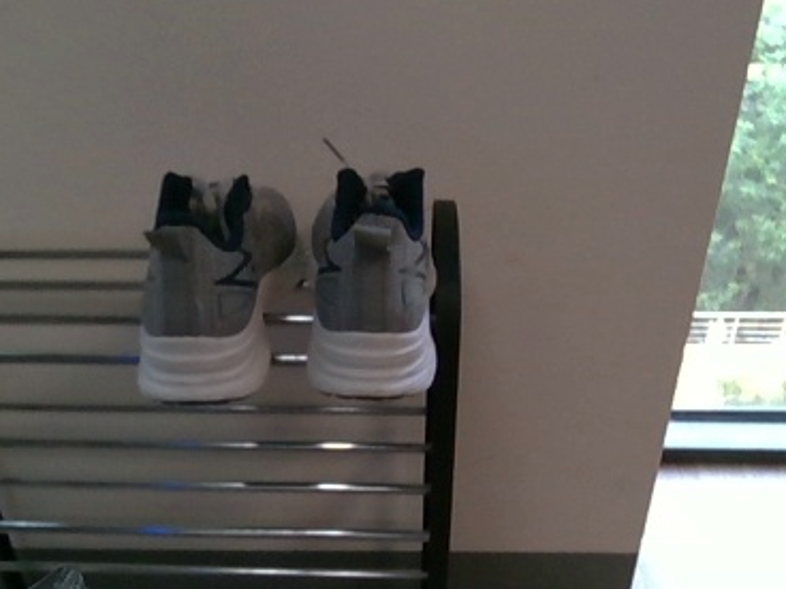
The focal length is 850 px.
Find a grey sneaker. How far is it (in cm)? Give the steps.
Pixel: (223, 237)
Opposite edges: (211, 400), (224, 183)
Size in pixels = √((224 - 211)² + (400 - 183)²) = 217 px
True size ≈ 14.2 cm
Depth = focal length · true size / size in pixels = 850 · 14.2 / 217 = 55.6 cm
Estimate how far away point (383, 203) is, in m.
0.512
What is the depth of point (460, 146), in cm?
62.0
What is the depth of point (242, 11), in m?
0.575
